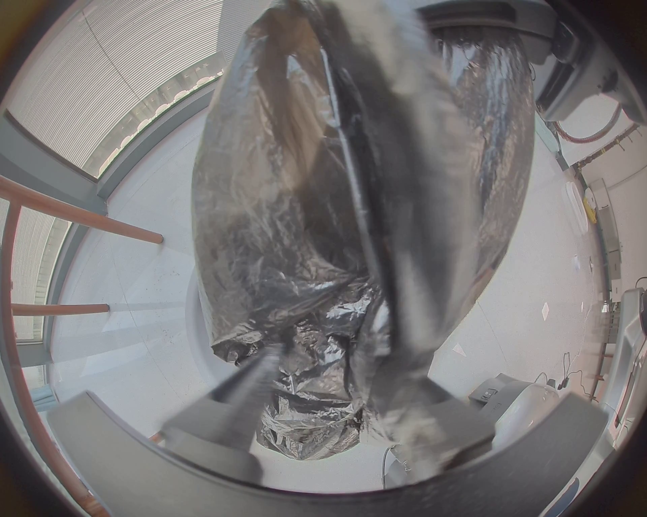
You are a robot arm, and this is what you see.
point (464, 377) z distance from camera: 33.4 cm
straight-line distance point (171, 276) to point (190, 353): 19.5 cm
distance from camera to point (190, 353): 32.5 cm
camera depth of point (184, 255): 36.8 cm
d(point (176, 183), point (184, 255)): 23.5 cm
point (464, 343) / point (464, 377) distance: 10.4 cm
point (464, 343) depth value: 35.4 cm
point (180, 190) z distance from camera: 40.1 cm
